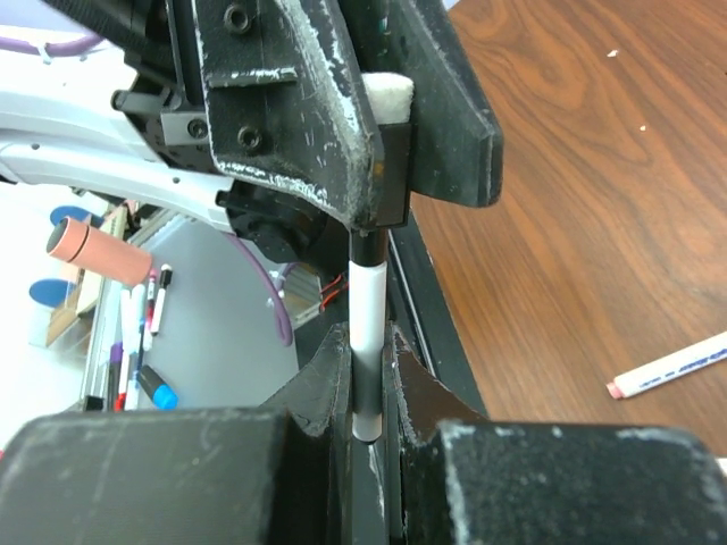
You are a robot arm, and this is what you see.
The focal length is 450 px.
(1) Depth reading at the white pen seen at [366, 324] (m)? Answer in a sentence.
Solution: The photo places the white pen seen at [366, 324] at a depth of 0.11 m.
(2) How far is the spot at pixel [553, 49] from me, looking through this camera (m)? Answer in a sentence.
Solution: Measured from the camera, the spot at pixel [553, 49] is 0.41 m away.
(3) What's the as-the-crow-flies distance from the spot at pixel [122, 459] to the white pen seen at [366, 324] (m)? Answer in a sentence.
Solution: Going straight from the spot at pixel [122, 459] to the white pen seen at [366, 324] covers 0.08 m.
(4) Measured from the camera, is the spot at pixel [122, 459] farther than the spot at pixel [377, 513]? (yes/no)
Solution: No.
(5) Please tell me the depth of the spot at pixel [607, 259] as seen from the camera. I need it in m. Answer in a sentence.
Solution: The depth of the spot at pixel [607, 259] is 0.31 m.
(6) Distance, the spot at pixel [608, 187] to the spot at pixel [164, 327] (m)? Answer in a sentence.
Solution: As the crow flies, the spot at pixel [608, 187] to the spot at pixel [164, 327] is 0.58 m.
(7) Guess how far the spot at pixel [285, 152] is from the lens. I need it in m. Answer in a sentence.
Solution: The spot at pixel [285, 152] appears at a camera distance of 0.10 m.
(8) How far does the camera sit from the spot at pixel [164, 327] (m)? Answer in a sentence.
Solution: The camera sees the spot at pixel [164, 327] at a depth of 0.63 m.
